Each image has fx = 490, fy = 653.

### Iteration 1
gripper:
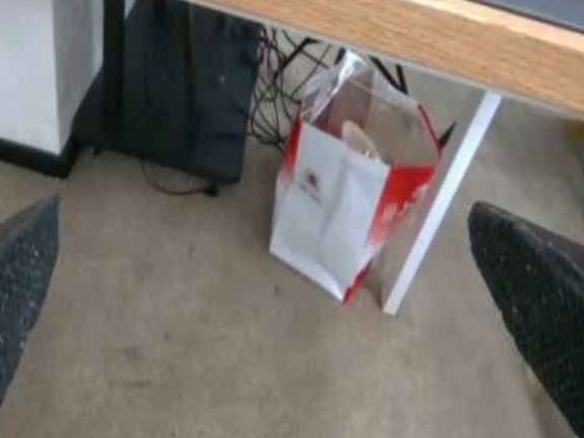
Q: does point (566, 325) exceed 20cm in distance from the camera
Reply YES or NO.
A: NO.

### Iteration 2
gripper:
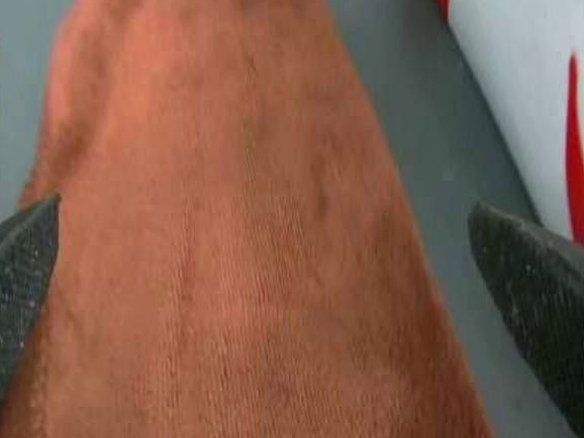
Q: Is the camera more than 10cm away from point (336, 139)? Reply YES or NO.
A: YES.
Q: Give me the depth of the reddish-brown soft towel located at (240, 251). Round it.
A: ~16cm.
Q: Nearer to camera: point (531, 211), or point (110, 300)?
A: Point (110, 300).
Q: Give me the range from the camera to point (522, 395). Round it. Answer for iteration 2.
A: ~15cm.
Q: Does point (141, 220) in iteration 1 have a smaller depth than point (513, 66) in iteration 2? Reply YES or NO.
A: NO.

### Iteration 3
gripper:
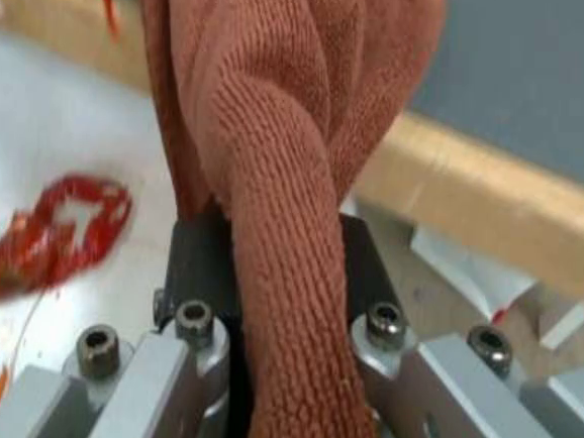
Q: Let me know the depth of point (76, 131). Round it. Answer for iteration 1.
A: ~114cm.
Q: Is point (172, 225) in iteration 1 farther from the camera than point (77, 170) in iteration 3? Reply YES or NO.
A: YES.
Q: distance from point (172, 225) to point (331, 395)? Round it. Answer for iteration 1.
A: ~47cm.
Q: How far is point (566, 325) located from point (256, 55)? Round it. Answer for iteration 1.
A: ~146cm.
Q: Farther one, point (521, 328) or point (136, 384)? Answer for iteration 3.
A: Point (521, 328).
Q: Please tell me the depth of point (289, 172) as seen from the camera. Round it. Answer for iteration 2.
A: ~18cm.
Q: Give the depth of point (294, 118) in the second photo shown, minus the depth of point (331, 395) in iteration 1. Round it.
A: -86cm.
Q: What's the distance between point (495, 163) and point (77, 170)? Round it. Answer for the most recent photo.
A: ~22cm.
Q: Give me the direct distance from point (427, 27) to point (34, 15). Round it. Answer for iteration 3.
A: ~14cm.
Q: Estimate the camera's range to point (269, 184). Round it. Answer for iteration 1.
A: ~133cm.
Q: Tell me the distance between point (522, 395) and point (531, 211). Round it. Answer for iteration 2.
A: ~6cm.
